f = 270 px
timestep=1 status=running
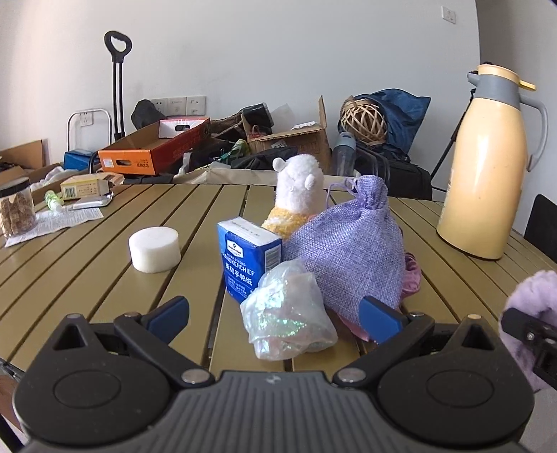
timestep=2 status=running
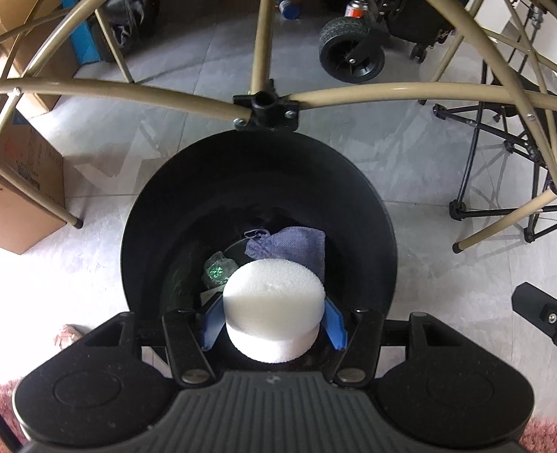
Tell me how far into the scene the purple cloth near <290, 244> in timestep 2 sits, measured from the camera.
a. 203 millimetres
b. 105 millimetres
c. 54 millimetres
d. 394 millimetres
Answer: d
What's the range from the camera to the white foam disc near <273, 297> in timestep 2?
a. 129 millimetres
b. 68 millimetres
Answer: a
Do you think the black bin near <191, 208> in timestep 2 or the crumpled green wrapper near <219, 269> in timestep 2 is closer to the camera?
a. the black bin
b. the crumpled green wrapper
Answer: a
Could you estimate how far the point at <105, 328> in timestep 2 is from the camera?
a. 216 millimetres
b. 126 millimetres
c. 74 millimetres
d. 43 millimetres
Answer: c
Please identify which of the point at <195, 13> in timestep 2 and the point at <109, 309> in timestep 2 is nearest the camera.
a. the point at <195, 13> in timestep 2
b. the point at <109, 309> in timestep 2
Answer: b
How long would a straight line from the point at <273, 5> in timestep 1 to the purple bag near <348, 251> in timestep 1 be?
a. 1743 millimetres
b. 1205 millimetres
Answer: b
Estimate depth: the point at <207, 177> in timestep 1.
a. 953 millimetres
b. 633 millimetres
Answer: b
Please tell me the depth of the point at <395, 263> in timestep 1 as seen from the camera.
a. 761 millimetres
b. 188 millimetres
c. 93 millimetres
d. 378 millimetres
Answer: b
